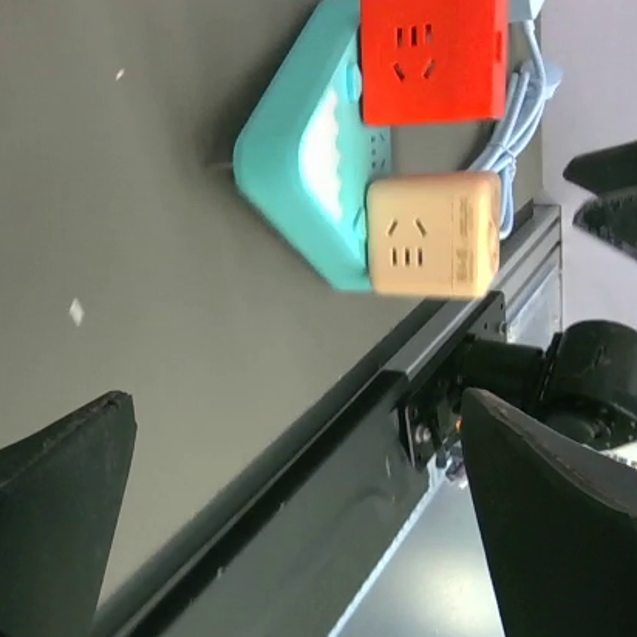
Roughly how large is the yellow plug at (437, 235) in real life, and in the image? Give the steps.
Real span ≈ 6.2 cm
Edge pixels: (368, 235), (498, 235)
Span in pixels = 498 − 368 = 130 px
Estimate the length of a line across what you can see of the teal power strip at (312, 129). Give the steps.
Real span ≈ 11.8 cm
Edge pixels: (312, 16), (312, 265)
Span in pixels = 265 − 16 = 249 px
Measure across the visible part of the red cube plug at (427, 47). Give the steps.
Real span ≈ 6.4 cm
Edge pixels: (360, 51), (506, 44)
Span in pixels = √((506 − 360)² + (51 − 44)²) = 146 px
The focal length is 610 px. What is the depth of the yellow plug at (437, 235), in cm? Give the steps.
Depth = focal length × real span / span in pixels = 610 × 6.2 / 130 = 29.1 cm
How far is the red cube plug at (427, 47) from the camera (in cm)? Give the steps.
Depth = focal length × real span / span in pixels = 610 × 6.4 / 146 = 26.7 cm
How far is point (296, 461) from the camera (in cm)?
34.9
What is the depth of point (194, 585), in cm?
29.6
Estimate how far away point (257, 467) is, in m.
0.320
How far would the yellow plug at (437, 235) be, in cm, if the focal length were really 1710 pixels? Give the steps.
Depth = focal length × real span / span in pixels = 1710 × 6.2 / 130 = 81.6 cm
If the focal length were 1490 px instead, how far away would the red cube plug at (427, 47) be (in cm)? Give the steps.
Depth = focal length × real span / span in pixels = 1490 × 6.4 / 146 = 65.3 cm
